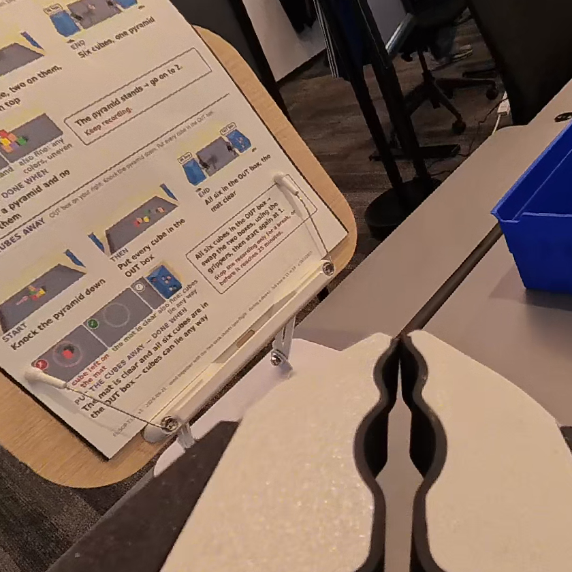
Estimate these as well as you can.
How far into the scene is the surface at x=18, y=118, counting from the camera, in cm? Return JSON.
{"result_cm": 44.5}
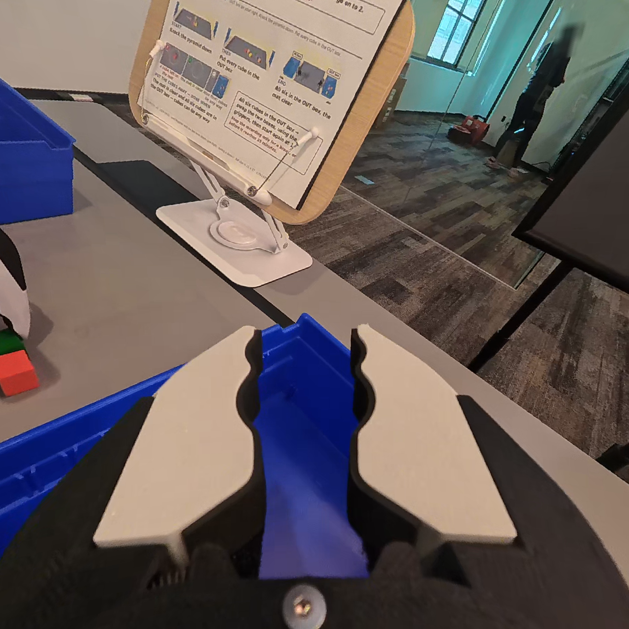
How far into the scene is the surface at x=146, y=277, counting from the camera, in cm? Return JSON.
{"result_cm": 48.0}
